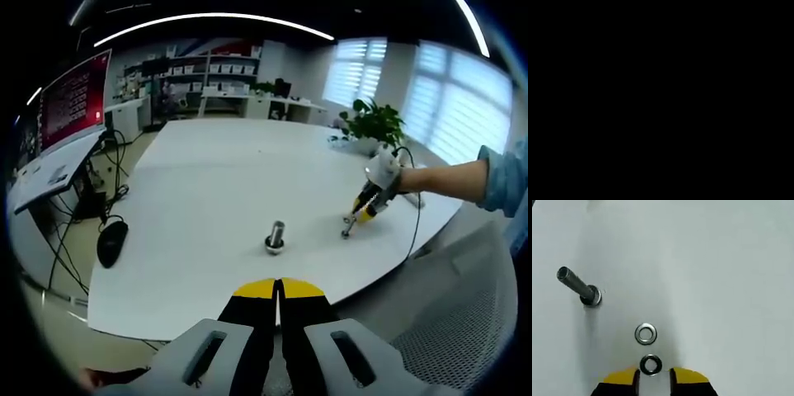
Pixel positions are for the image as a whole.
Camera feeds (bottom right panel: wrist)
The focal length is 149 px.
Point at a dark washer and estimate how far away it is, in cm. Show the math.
Pixel: (651, 363)
Edges: (639, 365), (662, 365)
Span in the image = 662 - 639 = 23 px
Actual span ≈ 2.1 cm
Depth = focal length * actual span / span in the image = 149 * 2.1 / 23 = 13.6 cm
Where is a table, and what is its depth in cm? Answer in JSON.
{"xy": [729, 275], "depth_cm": 14.9}
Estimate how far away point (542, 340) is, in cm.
12.8
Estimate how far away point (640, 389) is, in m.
0.123
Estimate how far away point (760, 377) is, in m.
0.126
